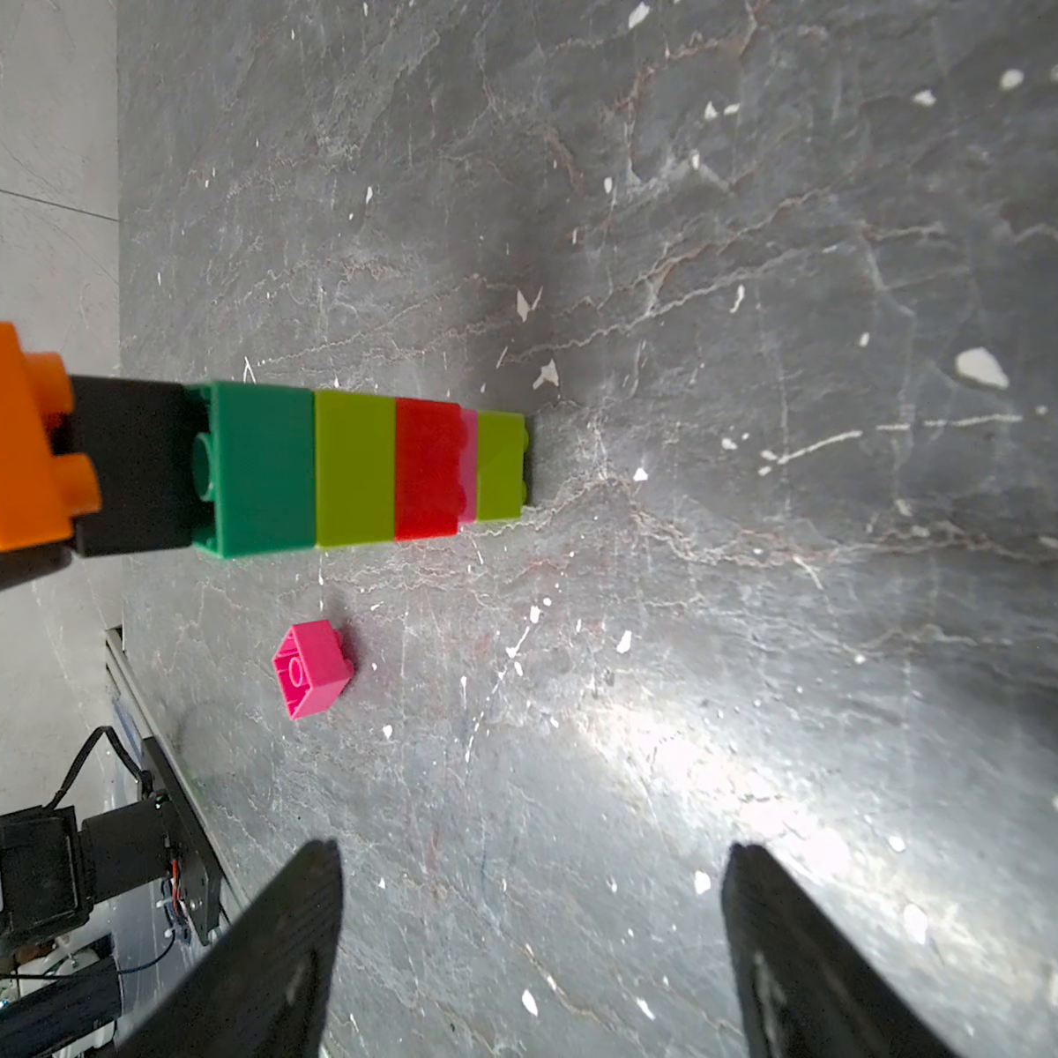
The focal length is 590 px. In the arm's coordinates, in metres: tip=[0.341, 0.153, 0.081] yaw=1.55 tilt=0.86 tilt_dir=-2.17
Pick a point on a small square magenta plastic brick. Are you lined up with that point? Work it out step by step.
Small square magenta plastic brick: pixel (309, 663)
Going straight down, the gripper lands at: (749, 744)
Error right in the picture ≈ -0.201 m
Error up in the picture ≈ -0.013 m (as if seen from straight overhead; perspective puts the point's pixel above the landing spot)
Picture right, in the arm's axes = (cos(yaw), sin(yaw)) = (cos(1.55), sin(1.55)) = (0.021, 1.000)
Picture up, in the arm's axes = (-sin(yaw), cos(yaw)) = (-1.000, 0.021)
Move = error right · picture right + error up · picture up = -0.201 · (0.021, 1.000) + (-0.013) · (-1.000, 0.021) = (0.009, -0.201) m
New position = tip + move = (0.341, 0.153) + (0.009, -0.201) = (0.350, -0.048) m
Length of the move = √(0.009² + (-0.201)²) = 0.201 m
Lined up (within 0.02 m)? 0.201 ≥ 0.02, so no
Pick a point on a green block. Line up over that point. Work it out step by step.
Green block: pixel (356, 416)
Going straight down, the gripper lands at: (749, 744)
Error right in the picture ≈ -0.061 m
Error up in the picture ≈ 0.073 m
Picture right, in the arm's axes = (cos(yaw), sin(yaw)) = (cos(1.55), sin(1.55)) = (0.021, 1.000)
Picture up, in the arm's axes = (-sin(yaw), cos(yaw)) = (-1.000, 0.021)
Move = error right · picture right + error up · picture up = -0.061 · (0.021, 1.000) + 0.073 · (-1.000, 0.021) = (-0.074, -0.059) m
New position = tip + move = (0.341, 0.153) + (-0.074, -0.059) = (0.267, 0.094) m
Length of the move = √((-0.074)² + (-0.059)²) = 0.095 m
Lined up already (within 0.02 m)? 0.095 ≥ 0.02, so no
